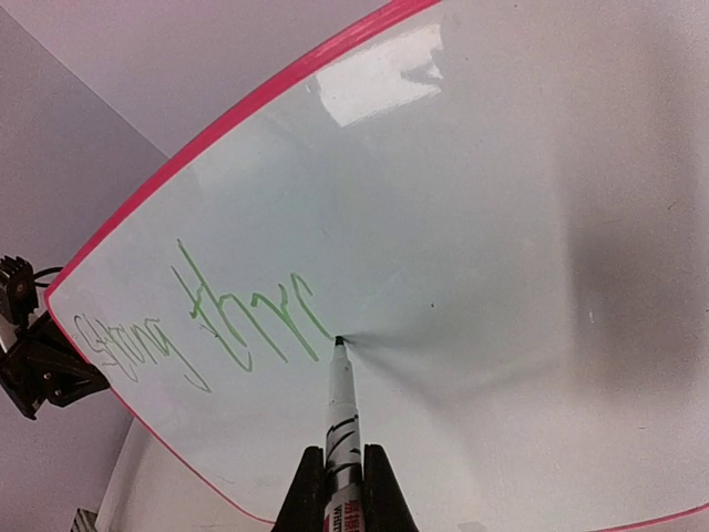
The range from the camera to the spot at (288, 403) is 19.0 cm.
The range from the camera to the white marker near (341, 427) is 10.3 cm.
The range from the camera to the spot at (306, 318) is 15.4 cm.
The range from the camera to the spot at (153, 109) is 63.5 cm.
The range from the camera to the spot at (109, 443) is 60.8 cm.
